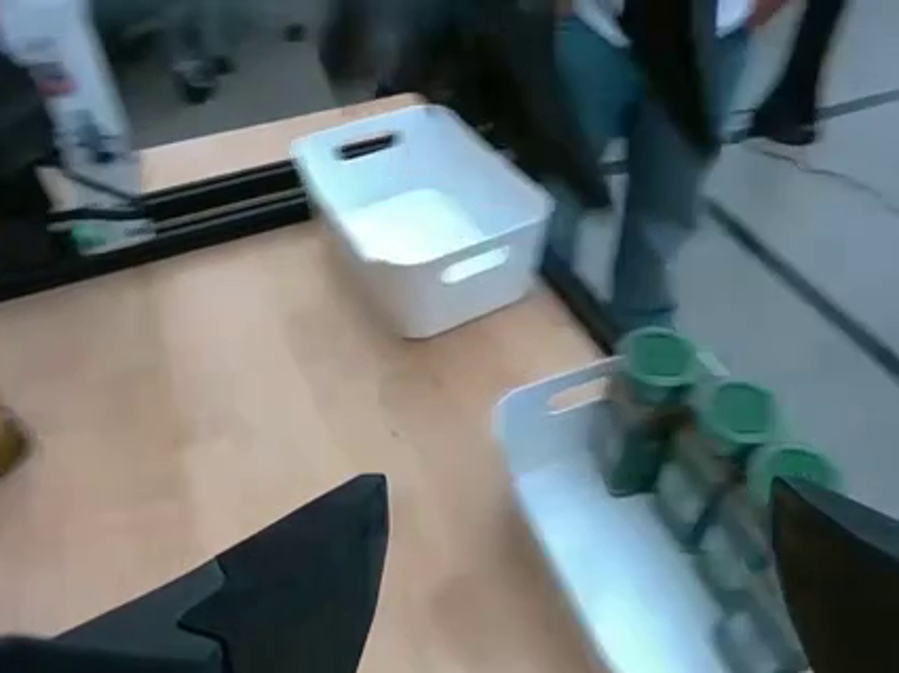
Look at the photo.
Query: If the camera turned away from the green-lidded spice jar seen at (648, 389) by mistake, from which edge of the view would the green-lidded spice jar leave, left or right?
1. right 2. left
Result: 1
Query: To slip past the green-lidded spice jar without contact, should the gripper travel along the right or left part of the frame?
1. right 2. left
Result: 2
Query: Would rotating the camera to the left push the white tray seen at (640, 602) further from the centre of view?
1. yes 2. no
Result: 1
